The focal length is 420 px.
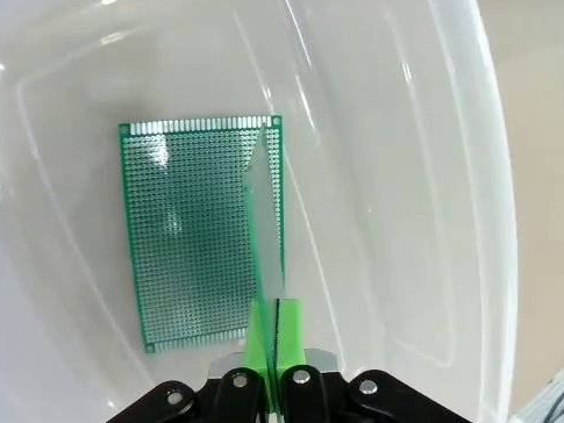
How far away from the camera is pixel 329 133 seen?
22.7cm

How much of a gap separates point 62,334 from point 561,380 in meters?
0.90

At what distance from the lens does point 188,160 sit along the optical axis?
200 mm

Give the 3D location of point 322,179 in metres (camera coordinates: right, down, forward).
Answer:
(0.022, -0.018, 0.231)

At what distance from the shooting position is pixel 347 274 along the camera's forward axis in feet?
0.82

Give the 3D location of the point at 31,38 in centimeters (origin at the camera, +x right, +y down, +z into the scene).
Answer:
(-11.6, -8.1, 16.1)

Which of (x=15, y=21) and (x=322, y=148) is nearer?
(x=15, y=21)

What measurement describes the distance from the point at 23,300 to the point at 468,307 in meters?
0.30

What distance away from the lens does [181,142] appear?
0.20 metres

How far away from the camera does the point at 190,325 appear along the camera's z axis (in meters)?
0.22

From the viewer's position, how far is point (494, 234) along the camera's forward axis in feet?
0.97

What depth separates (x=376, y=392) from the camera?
0.360 feet

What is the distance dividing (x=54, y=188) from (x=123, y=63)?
0.07 m

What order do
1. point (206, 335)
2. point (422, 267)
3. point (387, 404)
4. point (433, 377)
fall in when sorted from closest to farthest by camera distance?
point (387, 404), point (206, 335), point (422, 267), point (433, 377)

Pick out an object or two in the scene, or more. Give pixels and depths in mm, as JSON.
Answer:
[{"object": "PCB", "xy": [190, 231], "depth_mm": 208}]

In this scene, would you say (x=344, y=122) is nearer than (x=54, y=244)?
No

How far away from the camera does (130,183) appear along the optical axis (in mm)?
193

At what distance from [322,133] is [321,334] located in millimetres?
123
